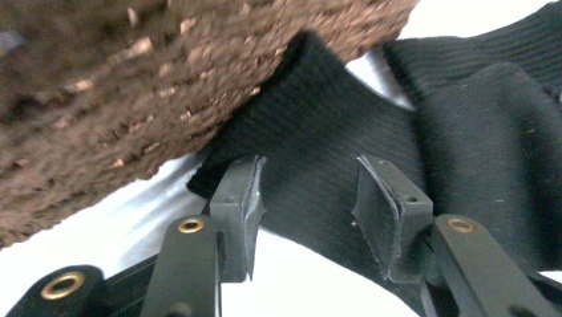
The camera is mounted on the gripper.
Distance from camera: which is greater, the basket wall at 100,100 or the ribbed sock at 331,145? the ribbed sock
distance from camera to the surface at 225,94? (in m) 0.097 metres
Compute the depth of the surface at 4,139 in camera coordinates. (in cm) 6.5 centimetres
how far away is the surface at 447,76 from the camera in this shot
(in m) 0.131 metres
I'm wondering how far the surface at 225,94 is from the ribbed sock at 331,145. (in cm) 4.1 centimetres
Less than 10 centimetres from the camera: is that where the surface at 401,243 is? yes
